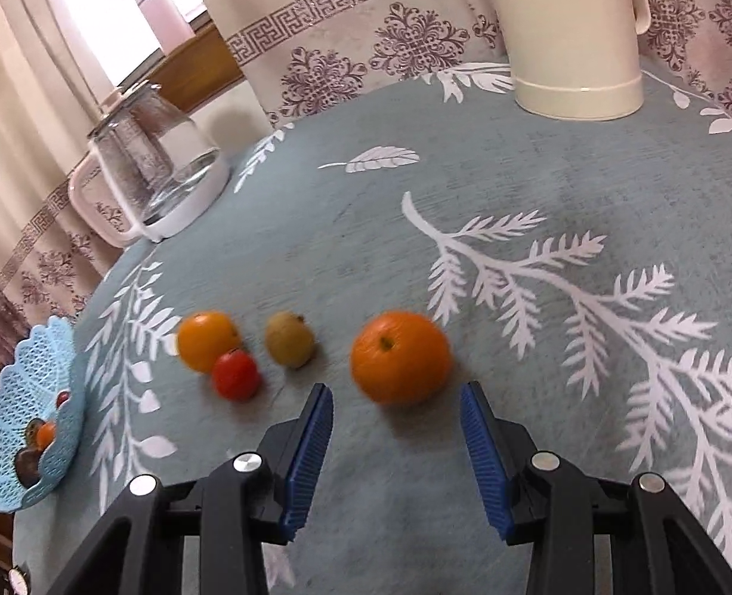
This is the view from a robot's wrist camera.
(1) What's the distance between the point at (344, 111) and the point at (614, 45)?
(A) 0.325 m (B) 0.198 m
Solution: (A) 0.325 m
(2) What's the distance between the point at (249, 188) and the point at (349, 337)?
(A) 0.271 m (B) 0.566 m
Solution: (A) 0.271 m
(3) What's the distance between the point at (433, 585) and the point at (345, 376)?
(A) 0.102 m (B) 0.168 m
Solution: (A) 0.102 m
(4) Work out how far the point at (324, 148) is from the camera's viewpoint.
(A) 0.700 m (B) 0.185 m (C) 1.360 m (D) 0.360 m
Solution: (D) 0.360 m
(5) Depth of the point at (344, 111) from the viewer?
(A) 0.844 m (B) 0.421 m (C) 1.692 m
Solution: (B) 0.421 m
(6) For this image, determine the depth of the point at (433, 585).
(A) 0.197 m (B) 0.096 m (C) 0.046 m (D) 0.408 m
Solution: (B) 0.096 m
(7) Please report the distance between the lens and the point at (249, 188).
(A) 0.382 m (B) 0.764 m (C) 1.526 m (D) 3.047 m
Solution: (A) 0.382 m
(8) How far away from the viewer does the point at (349, 337) sit?
(A) 0.093 m (B) 0.186 m (C) 0.372 m (D) 0.046 m
Solution: (B) 0.186 m
